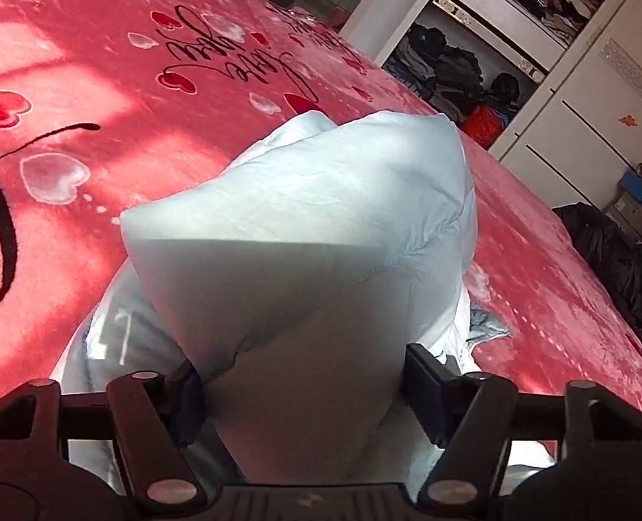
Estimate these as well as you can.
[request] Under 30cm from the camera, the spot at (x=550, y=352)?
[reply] No
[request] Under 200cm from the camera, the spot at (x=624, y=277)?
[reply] Yes
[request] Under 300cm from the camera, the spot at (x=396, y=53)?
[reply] Yes
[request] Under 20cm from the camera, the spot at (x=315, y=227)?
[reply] Yes
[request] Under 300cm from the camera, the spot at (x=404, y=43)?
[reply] Yes
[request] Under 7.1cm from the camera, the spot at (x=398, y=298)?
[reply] No
